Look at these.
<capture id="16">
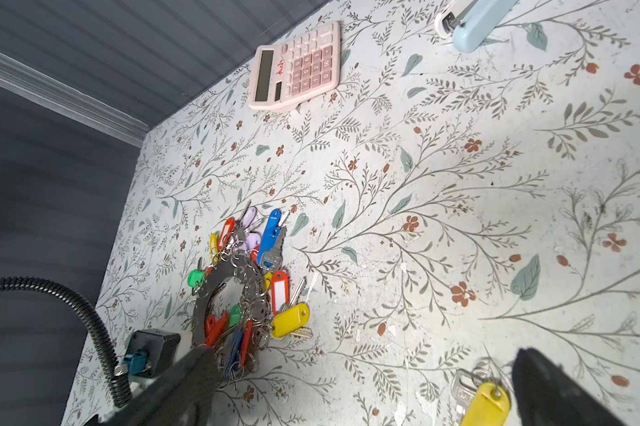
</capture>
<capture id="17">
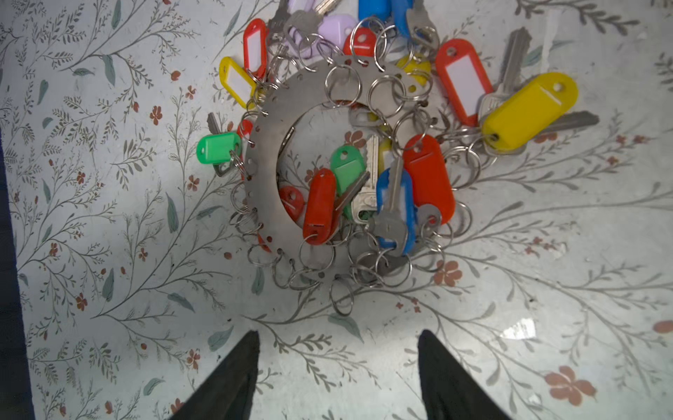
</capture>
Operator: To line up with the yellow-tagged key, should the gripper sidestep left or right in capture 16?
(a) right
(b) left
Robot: (a)
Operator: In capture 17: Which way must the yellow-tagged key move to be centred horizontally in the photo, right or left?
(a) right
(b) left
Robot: (b)
